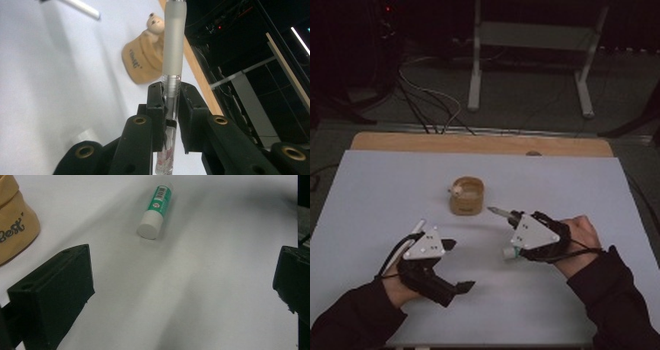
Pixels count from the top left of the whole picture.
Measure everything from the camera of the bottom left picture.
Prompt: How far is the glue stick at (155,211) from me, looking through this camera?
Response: 0.231m.

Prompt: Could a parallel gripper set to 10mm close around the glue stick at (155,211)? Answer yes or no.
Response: No.

